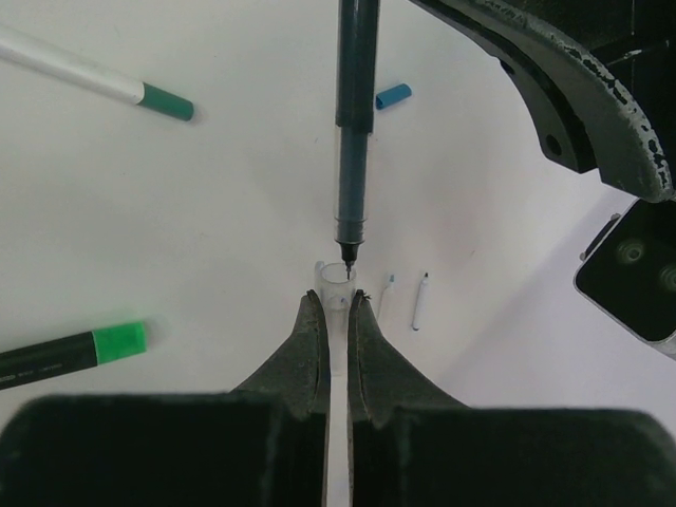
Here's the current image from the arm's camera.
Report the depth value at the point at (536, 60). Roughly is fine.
11 cm.
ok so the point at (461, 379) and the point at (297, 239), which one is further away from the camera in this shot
The point at (461, 379).
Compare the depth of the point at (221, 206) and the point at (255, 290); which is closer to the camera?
The point at (221, 206).
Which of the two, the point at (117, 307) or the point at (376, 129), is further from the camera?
The point at (376, 129).
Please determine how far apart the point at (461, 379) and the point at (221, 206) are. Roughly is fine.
51 cm.
